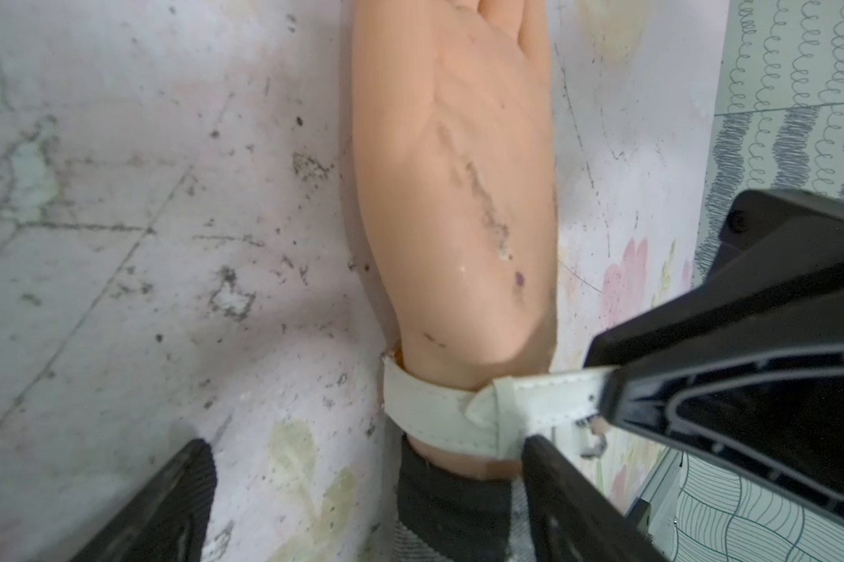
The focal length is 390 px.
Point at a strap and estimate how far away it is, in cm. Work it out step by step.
Position in the image: (484, 422)
Opposite edges: (384, 403), (596, 414)
Apparent size = sqrt((596 - 384)^2 + (414 - 403)^2) = 212 px
Real size: about 5.4 cm
Depth = focal length * real size / apparent size = 390 * 5.4 / 212 = 9.9 cm
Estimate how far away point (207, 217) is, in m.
0.090
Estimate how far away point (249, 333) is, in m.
0.100
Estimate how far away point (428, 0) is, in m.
0.096
